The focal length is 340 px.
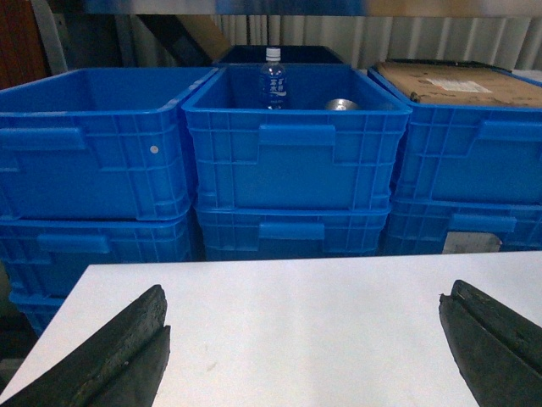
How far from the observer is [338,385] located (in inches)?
13.47

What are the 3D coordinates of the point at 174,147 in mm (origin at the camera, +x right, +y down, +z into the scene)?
(-142, -88, 467)

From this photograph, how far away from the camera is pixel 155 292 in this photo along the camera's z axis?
3.67 inches

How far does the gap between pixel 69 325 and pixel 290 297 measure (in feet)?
0.884

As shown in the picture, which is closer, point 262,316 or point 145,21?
point 262,316

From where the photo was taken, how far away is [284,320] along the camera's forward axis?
0.415 m

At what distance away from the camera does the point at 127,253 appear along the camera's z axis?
0.520 metres

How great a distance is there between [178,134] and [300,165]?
6.88 inches

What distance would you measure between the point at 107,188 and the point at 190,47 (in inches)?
34.67

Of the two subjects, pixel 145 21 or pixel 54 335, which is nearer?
pixel 54 335

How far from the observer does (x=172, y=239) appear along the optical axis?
510mm

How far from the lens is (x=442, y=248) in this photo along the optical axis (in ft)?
2.024

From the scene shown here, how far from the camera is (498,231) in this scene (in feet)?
1.913

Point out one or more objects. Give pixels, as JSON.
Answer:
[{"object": "water bottle", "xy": [273, 78]}]

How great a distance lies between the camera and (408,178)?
0.552 m

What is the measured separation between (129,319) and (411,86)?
0.611 m

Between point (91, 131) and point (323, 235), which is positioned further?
point (323, 235)

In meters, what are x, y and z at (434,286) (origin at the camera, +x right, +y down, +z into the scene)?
(0.213, 0.101, 0.468)
